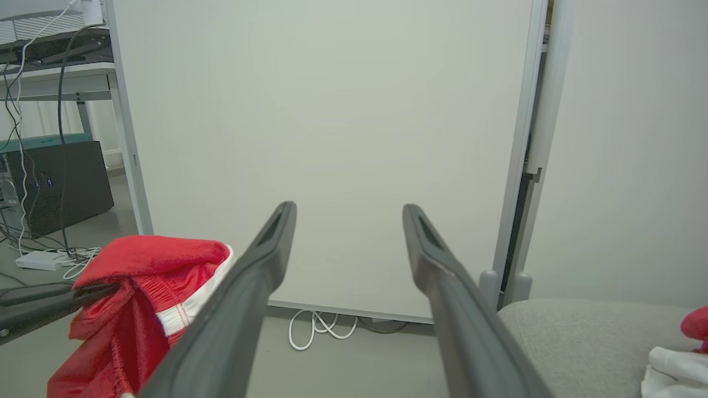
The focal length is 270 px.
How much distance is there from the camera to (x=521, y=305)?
1.357 feet

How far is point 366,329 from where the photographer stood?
2.665 ft

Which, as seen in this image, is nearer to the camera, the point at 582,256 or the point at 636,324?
the point at 636,324

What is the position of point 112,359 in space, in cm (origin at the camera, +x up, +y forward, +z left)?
(-13.0, 20.7, 19.2)

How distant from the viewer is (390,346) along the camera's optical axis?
2.473 ft

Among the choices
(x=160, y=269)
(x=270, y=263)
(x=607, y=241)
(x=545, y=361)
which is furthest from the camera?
(x=607, y=241)

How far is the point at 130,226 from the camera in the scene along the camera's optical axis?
1599 mm

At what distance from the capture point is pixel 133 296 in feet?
0.688

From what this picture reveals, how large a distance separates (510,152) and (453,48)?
0.828 feet

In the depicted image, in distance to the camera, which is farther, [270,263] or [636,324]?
[636,324]

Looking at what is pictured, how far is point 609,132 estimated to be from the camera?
537mm

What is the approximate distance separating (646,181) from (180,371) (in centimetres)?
83.8

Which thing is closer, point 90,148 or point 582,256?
point 582,256

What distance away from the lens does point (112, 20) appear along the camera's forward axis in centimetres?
64.9

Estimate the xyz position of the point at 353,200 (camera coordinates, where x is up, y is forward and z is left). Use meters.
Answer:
(-0.008, 0.680, -0.007)

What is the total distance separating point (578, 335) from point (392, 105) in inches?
19.82

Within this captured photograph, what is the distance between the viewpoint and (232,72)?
25.05 inches

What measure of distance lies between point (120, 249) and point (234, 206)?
542mm

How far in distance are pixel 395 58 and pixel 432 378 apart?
29.73 inches

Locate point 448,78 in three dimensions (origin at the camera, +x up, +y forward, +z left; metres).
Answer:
(0.249, 0.564, -0.206)

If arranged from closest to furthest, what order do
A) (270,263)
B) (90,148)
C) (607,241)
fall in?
(270,263), (607,241), (90,148)

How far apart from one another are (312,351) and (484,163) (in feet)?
2.145

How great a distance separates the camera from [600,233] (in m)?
0.600
